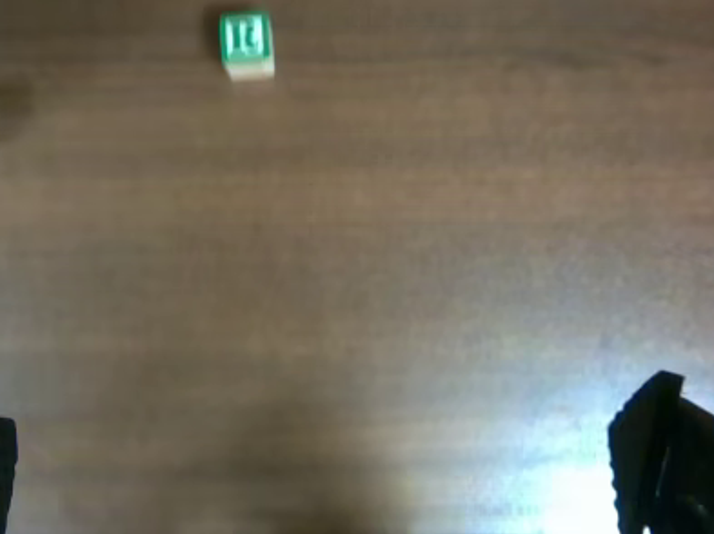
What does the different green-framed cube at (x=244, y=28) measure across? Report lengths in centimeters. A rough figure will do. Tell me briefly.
Best guess: 3 cm.
